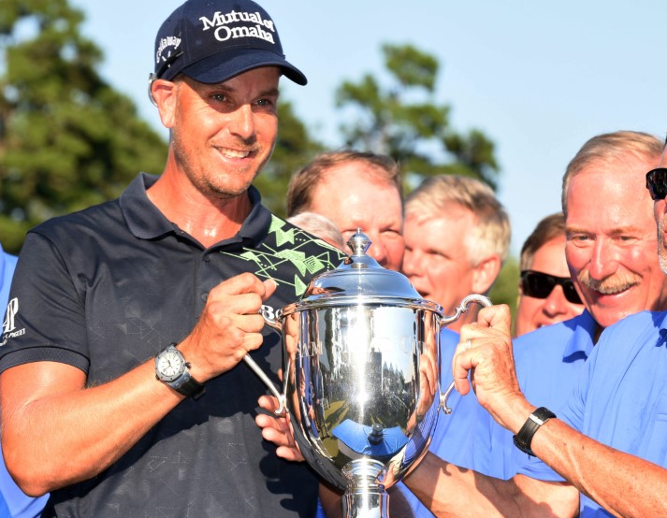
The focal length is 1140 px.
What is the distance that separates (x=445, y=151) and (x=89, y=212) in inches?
1398

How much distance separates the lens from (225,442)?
10.7 feet

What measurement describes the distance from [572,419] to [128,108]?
1217 inches

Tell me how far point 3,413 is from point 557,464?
152 cm

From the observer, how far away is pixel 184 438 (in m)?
3.22

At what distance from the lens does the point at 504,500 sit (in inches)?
143

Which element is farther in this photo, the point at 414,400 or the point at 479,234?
the point at 479,234

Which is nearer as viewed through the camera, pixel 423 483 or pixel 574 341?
pixel 423 483

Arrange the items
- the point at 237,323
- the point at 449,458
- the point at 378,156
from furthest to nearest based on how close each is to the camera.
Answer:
the point at 378,156 → the point at 449,458 → the point at 237,323

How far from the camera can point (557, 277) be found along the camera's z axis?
6.16 m

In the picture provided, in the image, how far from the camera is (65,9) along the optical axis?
106 feet

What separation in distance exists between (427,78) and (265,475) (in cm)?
3565

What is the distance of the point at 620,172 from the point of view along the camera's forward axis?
4.70 meters

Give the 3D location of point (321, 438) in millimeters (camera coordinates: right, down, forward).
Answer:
(-31, 462, 2924)

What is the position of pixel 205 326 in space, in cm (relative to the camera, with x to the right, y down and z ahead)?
(-33, 17, 292)

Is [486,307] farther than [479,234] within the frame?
No

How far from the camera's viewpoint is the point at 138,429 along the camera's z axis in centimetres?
300

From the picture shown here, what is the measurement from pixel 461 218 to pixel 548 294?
0.64 m

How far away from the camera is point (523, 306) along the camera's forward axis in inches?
256

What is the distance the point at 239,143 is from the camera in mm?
3533

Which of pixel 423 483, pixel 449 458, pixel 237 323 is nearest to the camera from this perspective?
pixel 237 323

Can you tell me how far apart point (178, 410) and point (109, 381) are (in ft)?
0.69

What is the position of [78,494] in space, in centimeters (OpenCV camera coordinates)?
(-71, 66, 317)
